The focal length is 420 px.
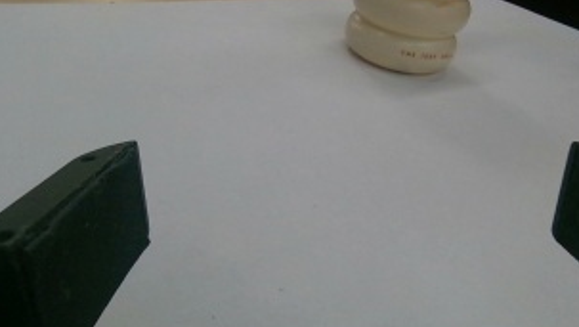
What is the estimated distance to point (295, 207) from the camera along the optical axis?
0.204m

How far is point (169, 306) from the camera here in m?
0.154

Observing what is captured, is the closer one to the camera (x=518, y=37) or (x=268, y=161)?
(x=268, y=161)

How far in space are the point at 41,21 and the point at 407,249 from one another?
0.330 metres

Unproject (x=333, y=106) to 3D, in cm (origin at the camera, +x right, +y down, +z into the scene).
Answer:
(3.1, -4.0, 28.9)

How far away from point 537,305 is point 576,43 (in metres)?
0.476

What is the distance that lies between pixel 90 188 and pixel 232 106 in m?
0.203

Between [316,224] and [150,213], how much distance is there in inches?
2.98

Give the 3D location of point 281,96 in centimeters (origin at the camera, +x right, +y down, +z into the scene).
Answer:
(-0.5, -4.7, 29.1)

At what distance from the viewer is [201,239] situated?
18.1cm

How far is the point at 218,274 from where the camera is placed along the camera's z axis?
0.168 m

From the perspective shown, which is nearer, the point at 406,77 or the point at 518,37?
the point at 406,77

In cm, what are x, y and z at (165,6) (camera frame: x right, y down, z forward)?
(-12.1, -15.4, 40.3)

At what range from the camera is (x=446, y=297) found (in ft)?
0.566

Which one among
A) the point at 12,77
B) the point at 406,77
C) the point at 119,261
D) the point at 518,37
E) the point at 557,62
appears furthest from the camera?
the point at 518,37

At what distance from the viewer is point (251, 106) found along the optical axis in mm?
274

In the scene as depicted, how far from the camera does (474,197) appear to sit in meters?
0.228

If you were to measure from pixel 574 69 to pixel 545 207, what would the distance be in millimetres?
288

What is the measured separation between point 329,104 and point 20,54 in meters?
0.216

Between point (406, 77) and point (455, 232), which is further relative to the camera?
point (406, 77)

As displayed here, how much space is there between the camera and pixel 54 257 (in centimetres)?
6.2

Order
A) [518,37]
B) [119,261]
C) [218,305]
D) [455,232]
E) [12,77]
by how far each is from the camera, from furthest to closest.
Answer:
1. [518,37]
2. [12,77]
3. [455,232]
4. [218,305]
5. [119,261]

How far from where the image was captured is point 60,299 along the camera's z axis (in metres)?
0.063
